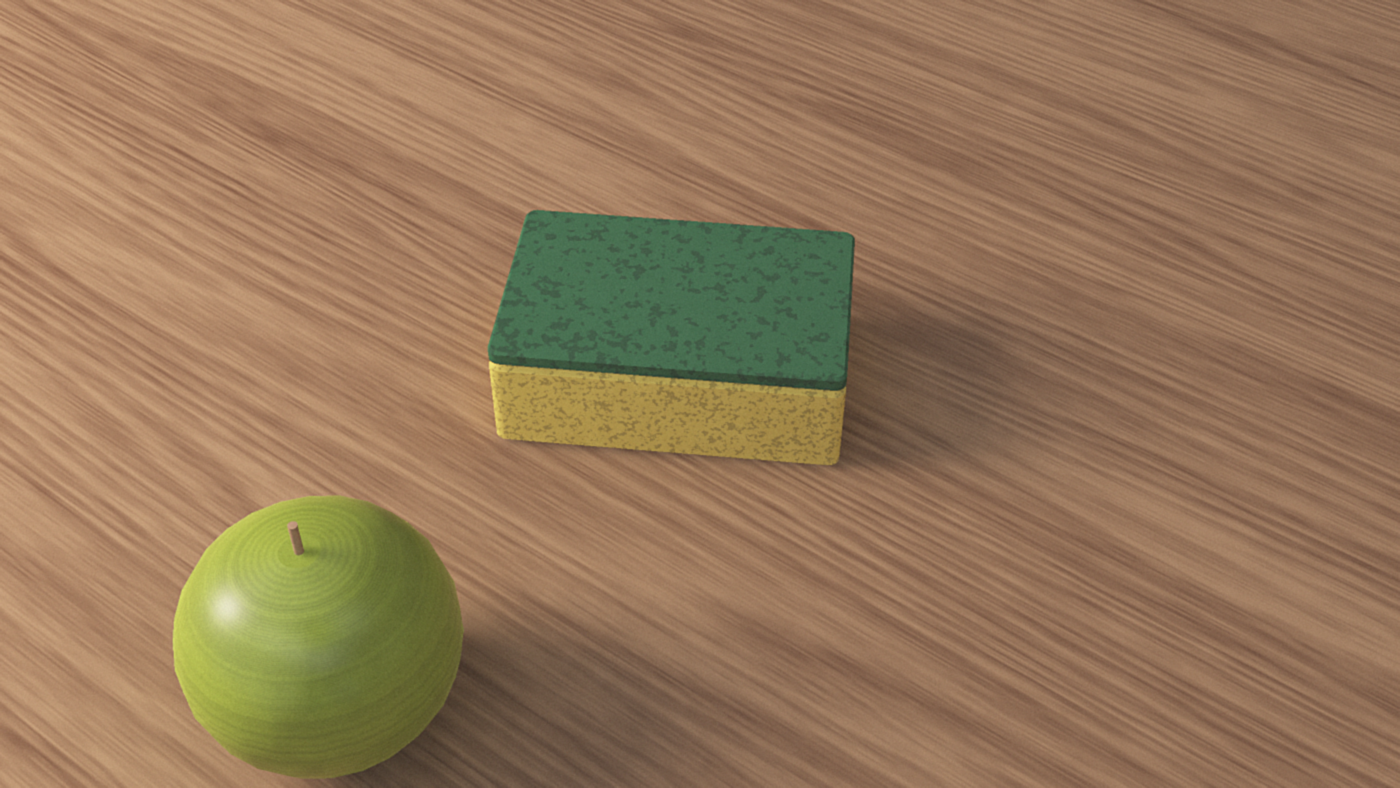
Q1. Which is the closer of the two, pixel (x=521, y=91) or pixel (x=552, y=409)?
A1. pixel (x=552, y=409)

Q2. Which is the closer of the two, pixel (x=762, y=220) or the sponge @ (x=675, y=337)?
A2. the sponge @ (x=675, y=337)

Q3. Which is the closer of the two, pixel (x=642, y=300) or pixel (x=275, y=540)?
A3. pixel (x=275, y=540)

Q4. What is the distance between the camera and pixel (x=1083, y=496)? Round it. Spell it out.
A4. twenty inches

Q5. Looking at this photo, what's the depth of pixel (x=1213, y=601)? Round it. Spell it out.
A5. nineteen inches

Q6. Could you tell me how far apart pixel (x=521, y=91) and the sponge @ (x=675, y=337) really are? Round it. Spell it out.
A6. eight inches

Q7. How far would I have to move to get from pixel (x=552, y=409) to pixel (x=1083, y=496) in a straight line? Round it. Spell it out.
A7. seven inches

